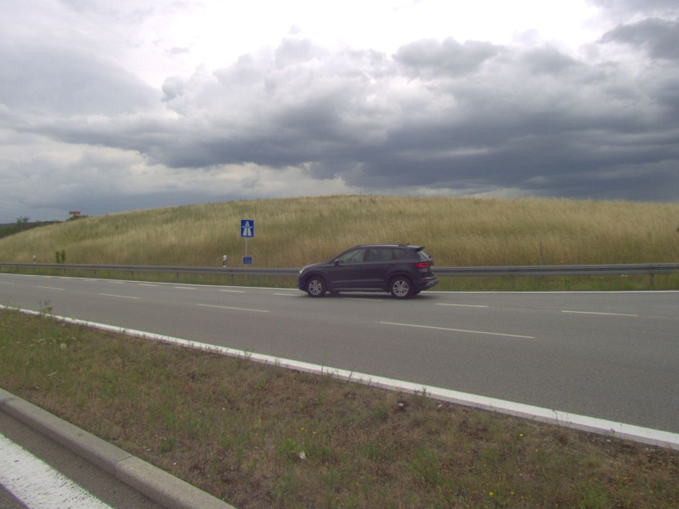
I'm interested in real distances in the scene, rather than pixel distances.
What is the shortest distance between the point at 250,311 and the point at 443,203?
32.5 metres

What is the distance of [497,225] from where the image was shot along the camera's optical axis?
28.5m

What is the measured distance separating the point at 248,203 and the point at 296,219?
1848cm

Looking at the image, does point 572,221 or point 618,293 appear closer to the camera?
point 618,293

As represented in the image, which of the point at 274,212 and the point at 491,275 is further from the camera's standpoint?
the point at 274,212

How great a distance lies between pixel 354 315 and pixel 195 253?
77.1 ft

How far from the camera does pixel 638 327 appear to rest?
9016 millimetres

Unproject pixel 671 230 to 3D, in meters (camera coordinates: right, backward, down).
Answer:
(14.44, -23.06, -1.06)

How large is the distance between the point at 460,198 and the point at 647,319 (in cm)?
3840

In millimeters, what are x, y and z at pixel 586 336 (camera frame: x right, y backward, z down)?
(3785, -8046, 1219)

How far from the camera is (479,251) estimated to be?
22.6 meters

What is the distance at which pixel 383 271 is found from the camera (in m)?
14.4

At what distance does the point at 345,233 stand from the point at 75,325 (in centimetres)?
2408

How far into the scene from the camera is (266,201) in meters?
61.4

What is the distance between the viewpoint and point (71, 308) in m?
12.3

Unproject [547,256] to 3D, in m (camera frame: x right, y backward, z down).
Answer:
(8.51, -21.27, 0.06)

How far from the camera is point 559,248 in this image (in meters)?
21.9

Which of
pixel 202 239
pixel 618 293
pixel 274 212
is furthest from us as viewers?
pixel 274 212

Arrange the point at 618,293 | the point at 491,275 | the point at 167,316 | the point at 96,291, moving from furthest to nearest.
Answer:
the point at 96,291
the point at 491,275
the point at 618,293
the point at 167,316

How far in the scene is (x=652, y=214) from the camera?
30.2 m

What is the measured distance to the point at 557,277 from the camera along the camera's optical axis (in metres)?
19.6

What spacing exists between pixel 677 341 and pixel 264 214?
4015 cm

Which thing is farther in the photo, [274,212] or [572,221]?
[274,212]
